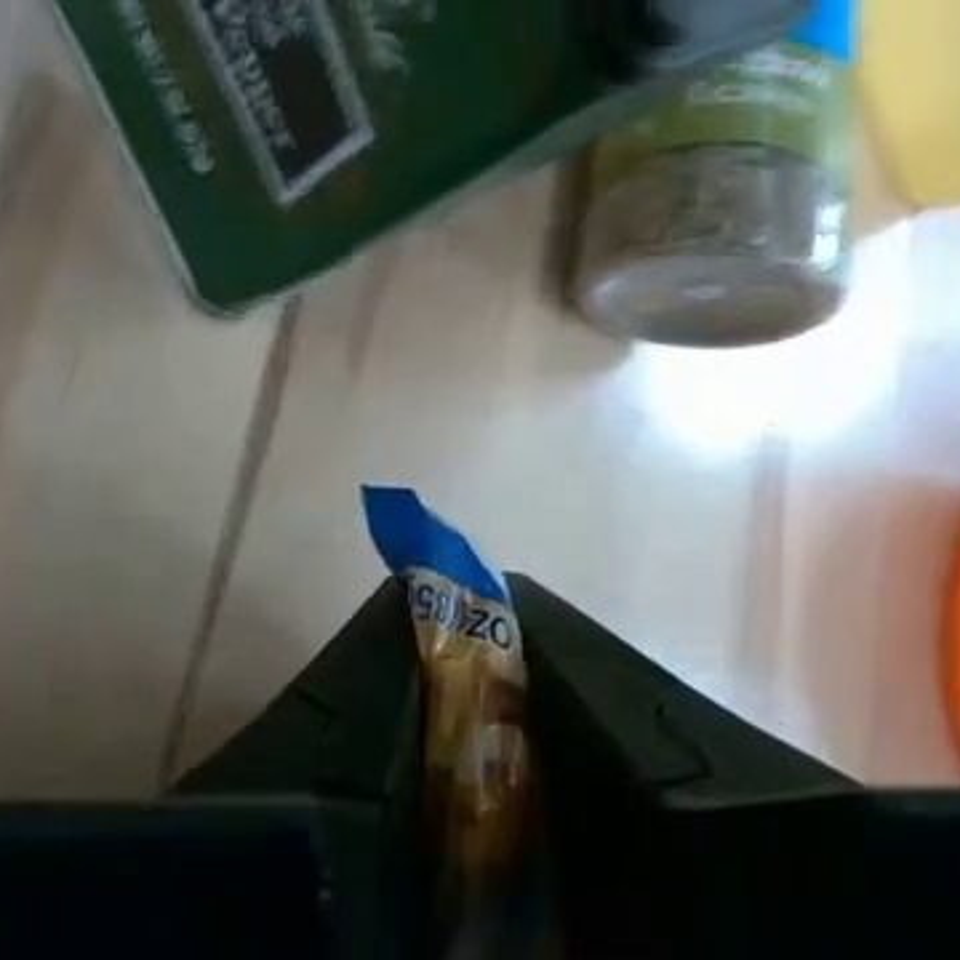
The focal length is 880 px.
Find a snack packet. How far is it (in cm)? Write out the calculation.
Position in the image: (457, 590)
Edge pixels: (432, 516), (504, 883)
Size in the image = √((504 − 432)² + (883 − 516)²) = 374 px
Actual size ≈ 3.8 cm
Depth = focal length × actual size ÷ size in the image = 880 × 3.8 ÷ 374 = 8.9 cm
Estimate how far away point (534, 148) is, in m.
0.078
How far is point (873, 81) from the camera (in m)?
0.231
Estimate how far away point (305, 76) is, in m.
0.088
